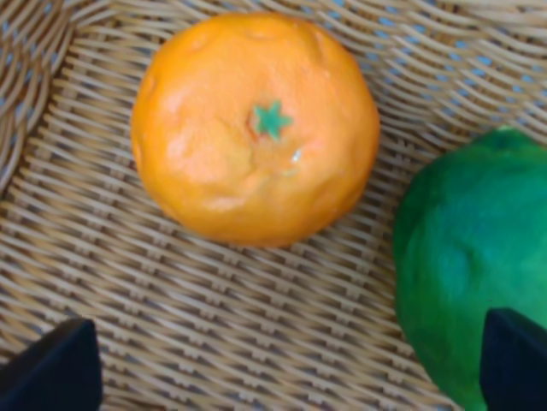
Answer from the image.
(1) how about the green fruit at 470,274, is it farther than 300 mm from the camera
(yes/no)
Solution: no
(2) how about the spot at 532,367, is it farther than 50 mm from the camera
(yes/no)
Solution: yes
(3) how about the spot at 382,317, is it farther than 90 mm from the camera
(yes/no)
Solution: yes
